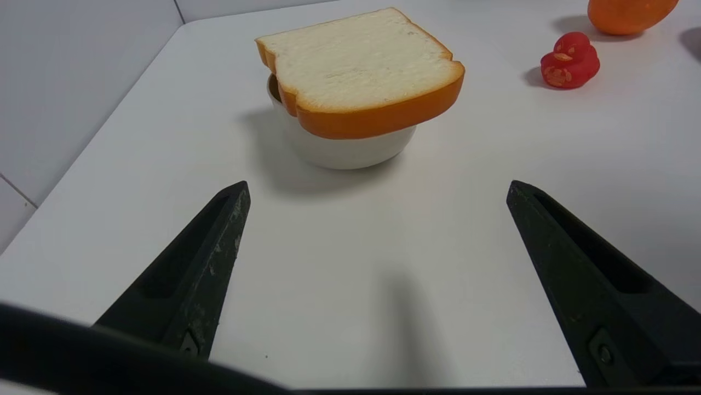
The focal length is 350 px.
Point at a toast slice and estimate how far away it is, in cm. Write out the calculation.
Location: (366, 72)
Opposite edges: (281, 94), (452, 56)
Span in the image = sqrt((452 - 281)^2 + (94 - 56)^2) = 175 px
True span ≈ 10.1 cm
Depth = focal length * true span / span in the image = 350 * 10.1 / 175 = 20.2 cm
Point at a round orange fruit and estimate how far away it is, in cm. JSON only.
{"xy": [621, 17], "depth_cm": 33.6}
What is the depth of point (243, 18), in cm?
51.9
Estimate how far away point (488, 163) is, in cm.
25.2
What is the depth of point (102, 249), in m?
0.24
